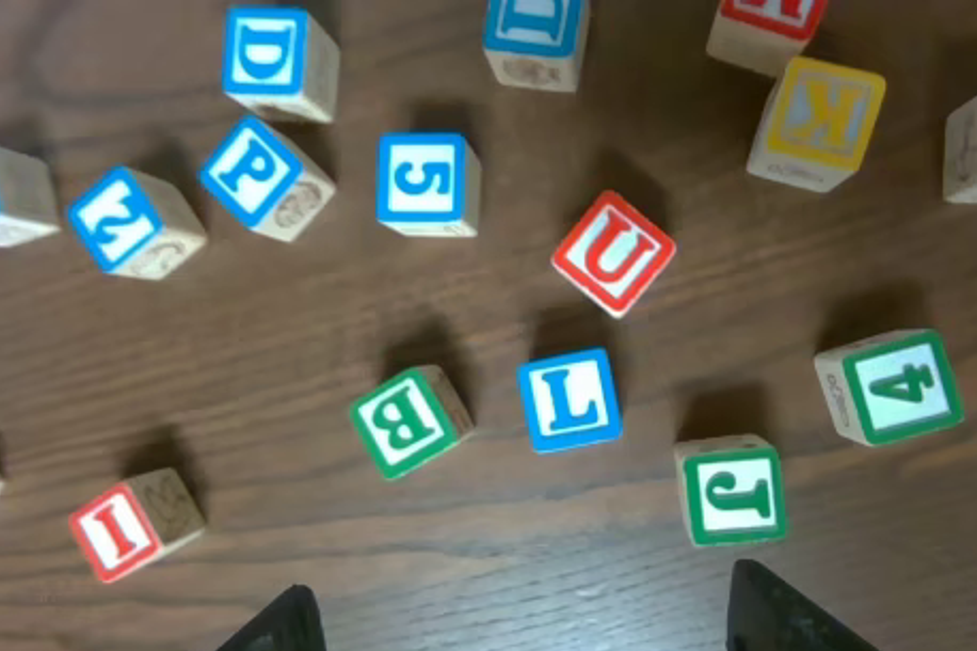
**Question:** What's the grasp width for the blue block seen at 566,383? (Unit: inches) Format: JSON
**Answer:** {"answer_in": 1.2}

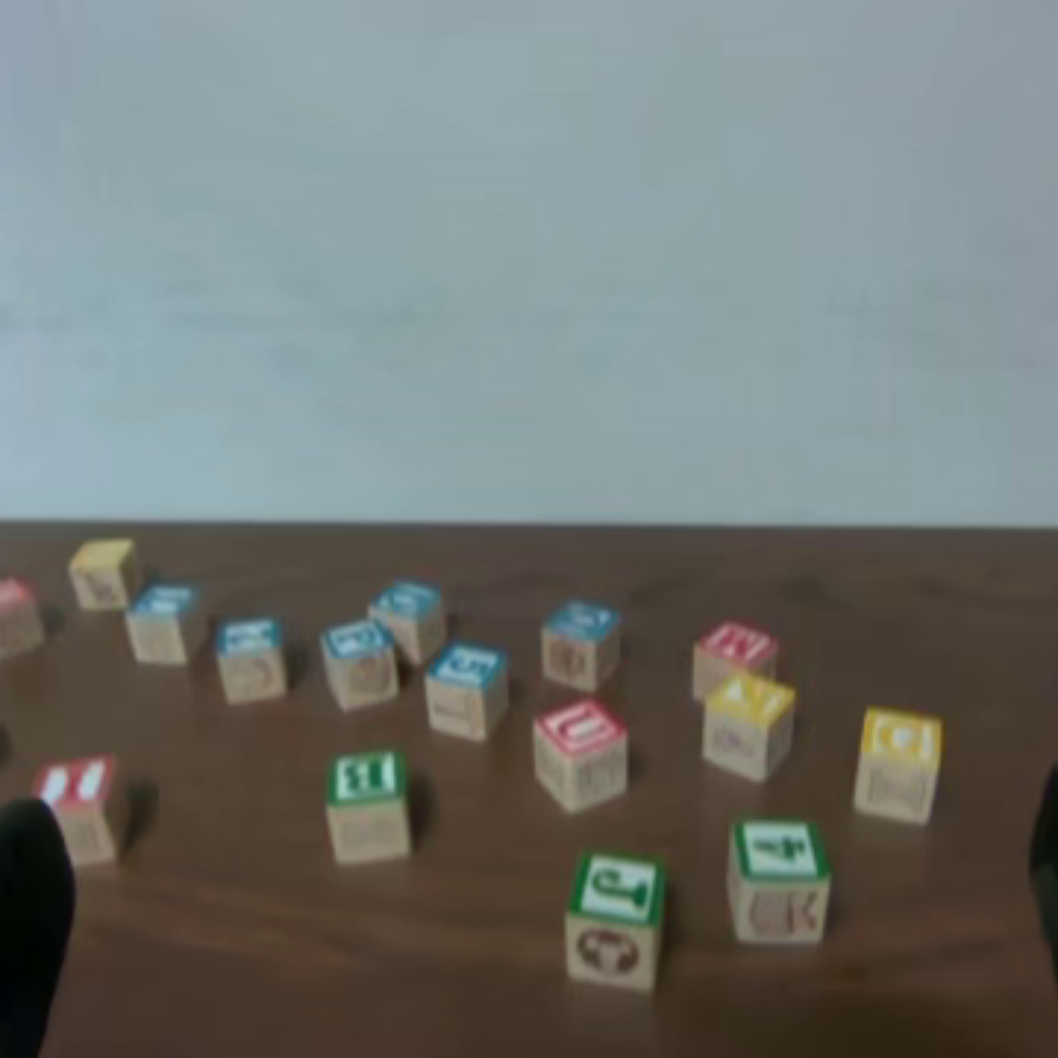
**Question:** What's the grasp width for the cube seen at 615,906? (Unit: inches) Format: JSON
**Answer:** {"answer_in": 1.2}

